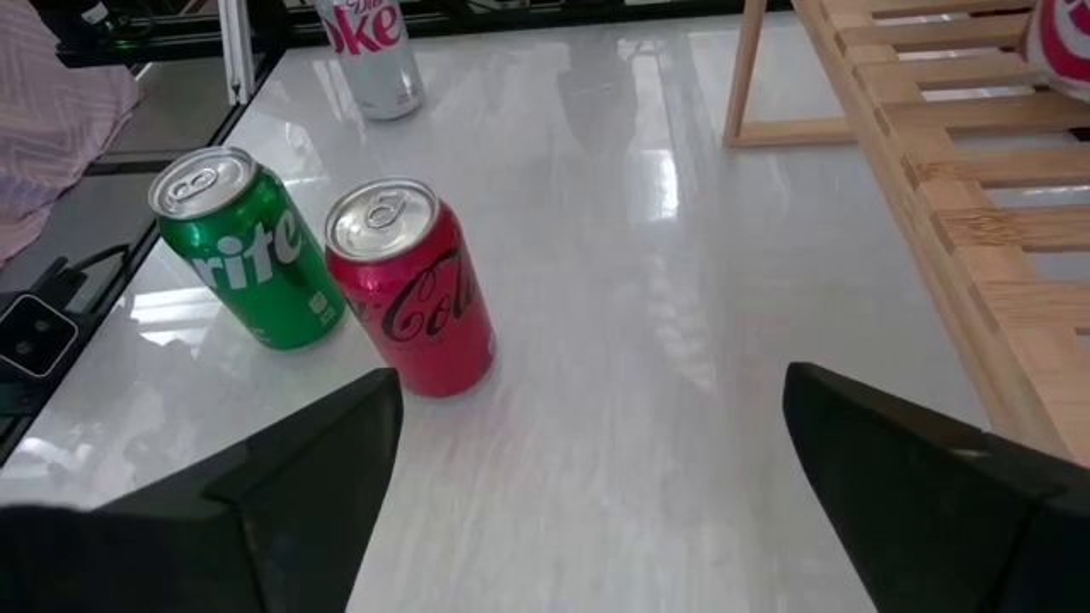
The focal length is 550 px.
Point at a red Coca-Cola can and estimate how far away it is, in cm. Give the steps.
Position in the image: (399, 263)
Opposite edges: (357, 315), (469, 259)
Span in the image = sqrt((469 - 357)^2 + (315 - 259)^2) = 125 px
Real span: about 6.0 cm
Depth = focal length * real span / span in the image = 550 * 6.0 / 125 = 26.4 cm
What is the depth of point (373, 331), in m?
0.276
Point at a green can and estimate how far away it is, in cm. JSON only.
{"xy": [232, 227], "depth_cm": 28.0}
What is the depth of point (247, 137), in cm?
54.5
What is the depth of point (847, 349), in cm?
32.4
